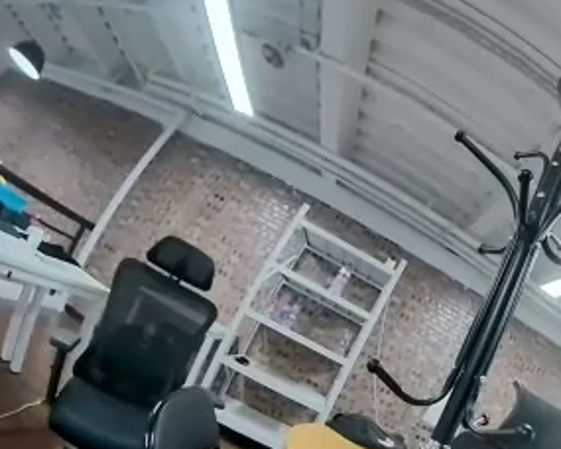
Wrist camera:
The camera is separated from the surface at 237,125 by 3.51 metres.
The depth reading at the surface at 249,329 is 2.85 metres.
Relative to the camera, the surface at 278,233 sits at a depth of 3.21 metres.
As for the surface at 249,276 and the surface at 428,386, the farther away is the surface at 249,276.
